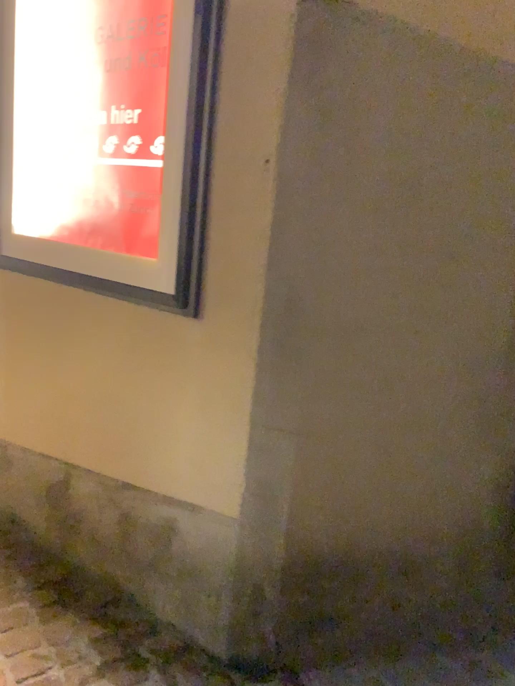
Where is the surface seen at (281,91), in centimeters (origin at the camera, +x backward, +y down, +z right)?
(-128, -55, 6)

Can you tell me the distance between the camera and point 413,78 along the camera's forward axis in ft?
4.34

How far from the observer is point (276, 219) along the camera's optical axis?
1333 mm

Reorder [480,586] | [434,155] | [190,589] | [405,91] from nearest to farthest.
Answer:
[405,91] → [434,155] → [190,589] → [480,586]

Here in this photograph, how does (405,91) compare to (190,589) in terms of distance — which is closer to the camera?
(405,91)

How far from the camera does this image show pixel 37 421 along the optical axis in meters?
2.14

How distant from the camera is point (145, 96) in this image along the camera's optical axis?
5.53 ft

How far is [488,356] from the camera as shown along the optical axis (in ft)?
5.55

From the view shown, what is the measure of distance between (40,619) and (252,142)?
1.52m

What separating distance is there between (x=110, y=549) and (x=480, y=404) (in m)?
1.29

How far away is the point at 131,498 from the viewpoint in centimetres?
181

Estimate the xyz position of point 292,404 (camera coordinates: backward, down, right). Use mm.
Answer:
(-1404, 171, 88)

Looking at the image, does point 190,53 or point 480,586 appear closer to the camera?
point 190,53

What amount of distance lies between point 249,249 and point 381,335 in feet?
1.32

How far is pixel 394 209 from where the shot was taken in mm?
1393

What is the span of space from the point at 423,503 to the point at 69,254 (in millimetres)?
1349

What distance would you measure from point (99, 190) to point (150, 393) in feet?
2.37

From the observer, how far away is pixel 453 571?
6.06 ft

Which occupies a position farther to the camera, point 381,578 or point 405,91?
point 381,578

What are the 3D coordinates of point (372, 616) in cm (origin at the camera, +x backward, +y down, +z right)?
(-171, 84, 35)

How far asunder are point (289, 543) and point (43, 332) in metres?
1.16

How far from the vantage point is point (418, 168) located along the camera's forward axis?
55.0 inches

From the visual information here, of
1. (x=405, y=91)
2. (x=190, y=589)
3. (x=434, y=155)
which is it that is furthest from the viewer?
(x=190, y=589)
